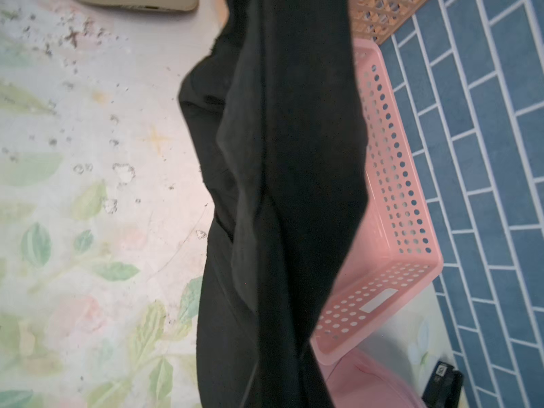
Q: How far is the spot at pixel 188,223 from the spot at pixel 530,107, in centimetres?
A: Roughly 48.2 cm in a straight line.
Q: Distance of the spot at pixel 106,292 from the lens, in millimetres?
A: 229 mm or so.
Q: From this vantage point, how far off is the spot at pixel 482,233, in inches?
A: Around 15.1 in.
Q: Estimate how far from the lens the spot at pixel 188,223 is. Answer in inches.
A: Maybe 10.8 in.
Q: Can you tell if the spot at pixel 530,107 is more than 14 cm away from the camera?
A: yes
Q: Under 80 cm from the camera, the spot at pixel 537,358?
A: yes
